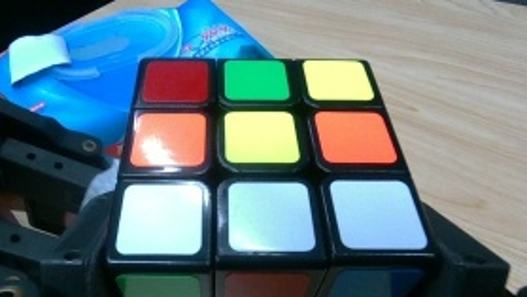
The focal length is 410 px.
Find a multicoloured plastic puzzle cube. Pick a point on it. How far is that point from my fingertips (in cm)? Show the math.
Where the fingertips would meet: pixel (243, 224), depth ≈ 11.2 cm
Multicoloured plastic puzzle cube: pixel (271, 243), depth ≈ 7.0 cm
Forward = object depth - fingertip depth = 7.0 - 11.2 = -4.2 cm
Right of the fingertips ≈ 0.1 cm
Down from the fingertips ≈ 0.1 cm
Distance = √(forward² + right² + down²) = √((-4.2)² + 0.1² + 0.1²) = 4.2 cm
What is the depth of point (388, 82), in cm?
32.9
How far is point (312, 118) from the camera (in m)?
0.09
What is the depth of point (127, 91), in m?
0.27
